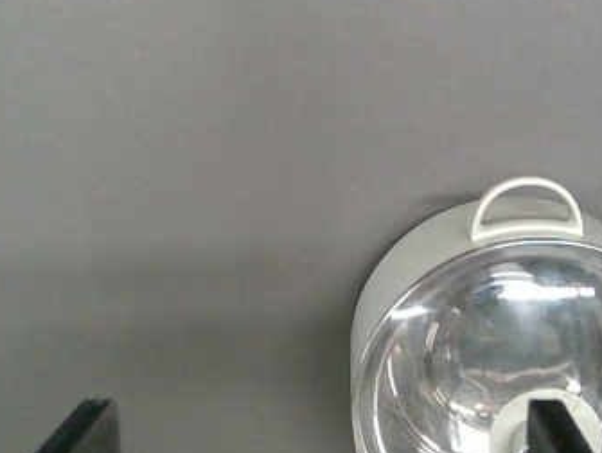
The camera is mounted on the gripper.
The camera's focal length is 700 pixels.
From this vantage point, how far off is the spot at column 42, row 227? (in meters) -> 0.59 meters
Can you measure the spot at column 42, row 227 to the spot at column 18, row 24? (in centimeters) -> 16 centimeters
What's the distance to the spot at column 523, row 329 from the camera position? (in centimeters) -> 54 centimeters
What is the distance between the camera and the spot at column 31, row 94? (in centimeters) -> 56 centimeters
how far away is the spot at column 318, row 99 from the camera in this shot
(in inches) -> 21 inches
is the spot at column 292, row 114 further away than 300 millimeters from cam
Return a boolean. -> True
